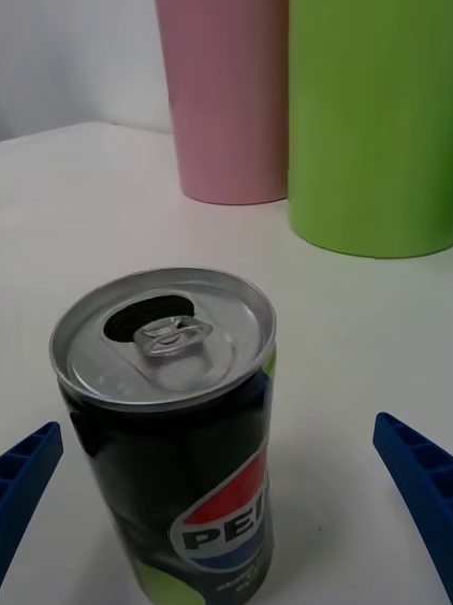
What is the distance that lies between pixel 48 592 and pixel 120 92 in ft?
2.71

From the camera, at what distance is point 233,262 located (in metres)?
0.34

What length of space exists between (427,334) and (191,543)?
0.20 meters

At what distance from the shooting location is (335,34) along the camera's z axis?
264 millimetres

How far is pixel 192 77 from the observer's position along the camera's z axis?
1.264 ft

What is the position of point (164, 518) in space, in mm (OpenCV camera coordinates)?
(-15, 51, 98)

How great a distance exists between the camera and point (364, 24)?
0.823ft

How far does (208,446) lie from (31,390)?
0.17 meters

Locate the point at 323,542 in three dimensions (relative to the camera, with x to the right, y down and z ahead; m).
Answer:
(0.036, 0.088, 0.153)

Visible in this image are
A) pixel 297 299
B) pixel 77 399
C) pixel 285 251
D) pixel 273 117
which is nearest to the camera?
pixel 77 399

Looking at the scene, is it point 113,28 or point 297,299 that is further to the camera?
point 113,28

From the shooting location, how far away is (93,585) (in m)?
0.14

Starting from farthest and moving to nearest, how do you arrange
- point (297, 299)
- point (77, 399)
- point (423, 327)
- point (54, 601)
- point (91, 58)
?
point (91, 58) > point (297, 299) > point (423, 327) > point (54, 601) > point (77, 399)

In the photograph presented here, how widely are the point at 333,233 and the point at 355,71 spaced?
0.372 feet

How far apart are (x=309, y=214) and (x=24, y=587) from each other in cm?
29.9

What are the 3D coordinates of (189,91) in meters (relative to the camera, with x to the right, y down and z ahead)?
(-0.035, -0.196, 0.394)

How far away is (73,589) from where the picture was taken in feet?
0.47

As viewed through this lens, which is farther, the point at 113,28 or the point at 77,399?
the point at 113,28

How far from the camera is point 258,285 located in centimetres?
30.6

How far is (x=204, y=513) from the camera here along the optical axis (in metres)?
0.10

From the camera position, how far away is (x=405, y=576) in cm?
14.2

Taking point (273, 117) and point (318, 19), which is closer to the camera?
point (318, 19)

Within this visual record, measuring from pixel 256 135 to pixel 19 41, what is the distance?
3.029 ft
